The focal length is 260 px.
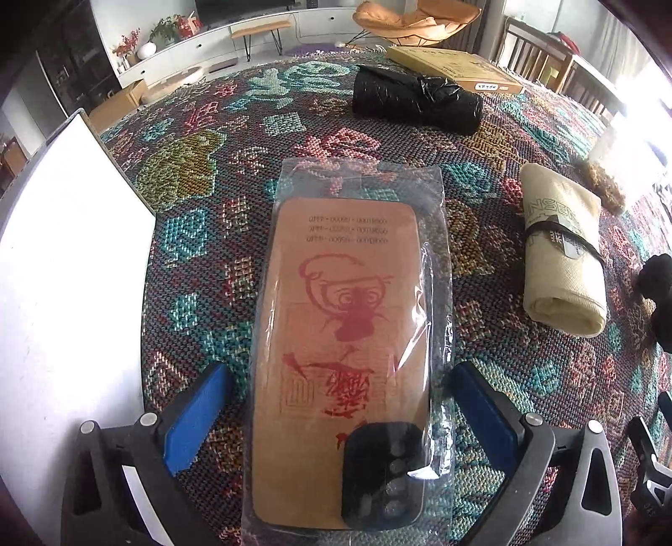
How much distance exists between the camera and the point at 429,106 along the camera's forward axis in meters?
0.152

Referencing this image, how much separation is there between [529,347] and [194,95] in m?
0.410

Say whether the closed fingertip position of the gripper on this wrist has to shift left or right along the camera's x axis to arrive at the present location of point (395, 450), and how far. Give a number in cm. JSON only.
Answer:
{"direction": "right", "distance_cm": 2.1}

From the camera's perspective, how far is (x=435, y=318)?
11.4cm

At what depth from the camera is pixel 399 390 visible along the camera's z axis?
9.1cm

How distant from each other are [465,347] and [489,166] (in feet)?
0.474

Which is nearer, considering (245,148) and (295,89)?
(245,148)

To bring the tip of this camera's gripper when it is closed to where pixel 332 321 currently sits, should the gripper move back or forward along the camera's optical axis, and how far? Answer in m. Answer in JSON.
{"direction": "back", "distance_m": 0.029}

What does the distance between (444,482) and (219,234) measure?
17.0cm

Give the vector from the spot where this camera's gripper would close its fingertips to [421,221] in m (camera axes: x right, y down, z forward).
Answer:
(0.046, -0.072, 0.005)

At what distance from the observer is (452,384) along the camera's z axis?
0.335 feet

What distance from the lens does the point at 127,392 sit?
8.8cm

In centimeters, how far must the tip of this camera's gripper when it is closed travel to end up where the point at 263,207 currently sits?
9.5

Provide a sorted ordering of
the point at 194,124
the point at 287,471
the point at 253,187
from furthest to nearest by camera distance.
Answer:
1. the point at 194,124
2. the point at 253,187
3. the point at 287,471

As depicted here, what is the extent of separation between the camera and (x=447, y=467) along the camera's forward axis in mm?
85

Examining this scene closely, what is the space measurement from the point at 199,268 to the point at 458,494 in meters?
0.177

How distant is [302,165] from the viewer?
0.154 m

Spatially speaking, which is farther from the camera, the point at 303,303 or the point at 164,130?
the point at 164,130

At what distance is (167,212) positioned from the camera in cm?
14.2

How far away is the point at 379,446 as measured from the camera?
0.082 metres

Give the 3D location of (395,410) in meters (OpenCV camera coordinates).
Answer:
(0.021, 0.046, 0.088)

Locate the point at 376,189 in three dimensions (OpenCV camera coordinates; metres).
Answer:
(0.022, -0.059, 0.146)

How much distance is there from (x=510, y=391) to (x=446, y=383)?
0.128ft

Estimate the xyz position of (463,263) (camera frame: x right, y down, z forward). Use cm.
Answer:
(6.7, -1.4, 12.9)

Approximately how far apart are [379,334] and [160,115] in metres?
0.351

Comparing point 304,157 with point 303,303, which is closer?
point 303,303

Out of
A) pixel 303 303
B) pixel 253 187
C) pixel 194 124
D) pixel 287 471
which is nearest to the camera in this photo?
pixel 287 471
